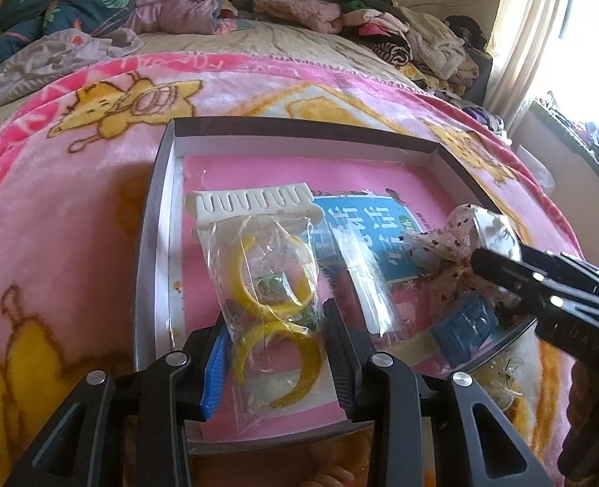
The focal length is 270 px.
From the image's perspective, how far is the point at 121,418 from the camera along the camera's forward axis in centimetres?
5.4

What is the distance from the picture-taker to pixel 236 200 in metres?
0.14

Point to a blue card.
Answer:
(364, 235)

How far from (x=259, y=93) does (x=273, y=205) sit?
27.3 centimetres

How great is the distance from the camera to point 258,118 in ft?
0.71

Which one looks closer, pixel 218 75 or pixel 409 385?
pixel 409 385

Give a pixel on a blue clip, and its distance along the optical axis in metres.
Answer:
(462,328), 0.132 metres

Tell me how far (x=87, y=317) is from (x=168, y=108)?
257mm

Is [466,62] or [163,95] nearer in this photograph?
[163,95]

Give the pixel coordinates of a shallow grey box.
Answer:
[155,208]

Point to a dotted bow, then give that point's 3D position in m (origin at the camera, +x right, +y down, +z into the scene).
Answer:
[458,235], at (0.121, -0.006, 0.185)

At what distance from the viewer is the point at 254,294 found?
105mm

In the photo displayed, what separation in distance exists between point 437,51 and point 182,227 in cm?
170.6

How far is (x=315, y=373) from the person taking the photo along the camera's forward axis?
98 mm

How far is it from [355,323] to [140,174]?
19.3 cm

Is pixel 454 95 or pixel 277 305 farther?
pixel 454 95

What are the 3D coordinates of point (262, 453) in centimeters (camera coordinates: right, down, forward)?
(-1.5, 9.8, 10.0)

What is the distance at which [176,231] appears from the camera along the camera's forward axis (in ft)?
0.54

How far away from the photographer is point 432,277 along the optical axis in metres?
0.19

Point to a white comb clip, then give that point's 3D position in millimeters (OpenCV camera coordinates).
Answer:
(253, 203), at (-24, -21, 143)

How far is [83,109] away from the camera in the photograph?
24.4cm

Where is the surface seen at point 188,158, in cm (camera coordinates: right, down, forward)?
(-9.4, -7.3, 21.4)
